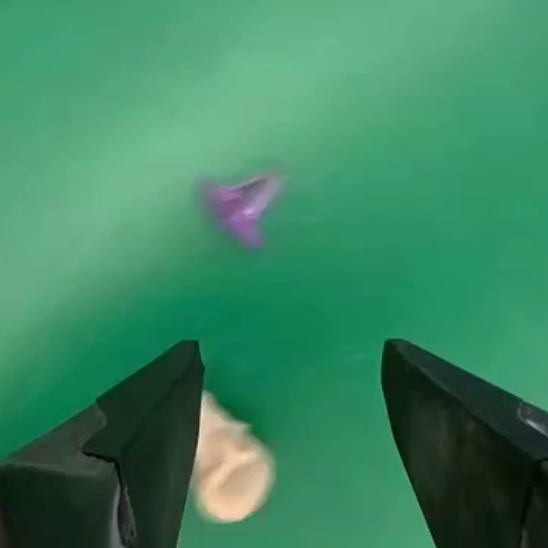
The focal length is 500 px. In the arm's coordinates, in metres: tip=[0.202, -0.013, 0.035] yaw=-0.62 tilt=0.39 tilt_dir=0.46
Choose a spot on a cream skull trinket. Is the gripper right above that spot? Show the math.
Cream skull trinket: at (230, 465)
Where the gripper would land: (292, 363)
Offset right in the image ≈ -0.014 m
Offset up in the image ≈ -0.021 m
Image right, in the arm's axes = (cos(yaw), sin(yaw)) = (cos(-0.62), sin(-0.62)) = (0.814, -0.581)
Image up, in the arm's axes = (-sin(yaw), cos(yaw)) = (0.581, 0.814)
Move = offset right × image right + offset up × image up = -0.014 × (0.814, -0.581) + (-0.021) × (0.581, 0.814) = (-0.024, -0.009) m
Target = tip + move = (0.202, -0.013) + (-0.024, -0.009) = (0.178, -0.022) m
Distance to move = √((-0.024)² + (-0.009)²) = 0.026 m
Lined up (within 0.02 m)? 0.026 ≥ 0.02, so no
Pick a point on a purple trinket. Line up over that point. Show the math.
Purple trinket: at (242, 206)
Where the gripper would land: (292, 363)
Offset right in the image ≈ -0.012 m
Offset up in the image ≈ 0.033 m
Image right, in the arm's axes = (cos(yaw), sin(yaw)) = (cos(-0.62), sin(-0.62)) = (0.814, -0.581)
Image up, in the arm's axes = (-sin(yaw), cos(yaw)) = (0.581, 0.814)
Move = offset right × image right + offset up × image up = -0.012 × (0.814, -0.581) + 0.033 × (0.581, 0.814) = (0.009, 0.034) m
Target = tip + move = (0.202, -0.013) + (0.009, 0.034) = (0.211, 0.021) m
Distance to move = √(0.009² + 0.034²) = 0.035 m
Already lined up (within 0.02 m)? 0.035 ≥ 0.02, so no
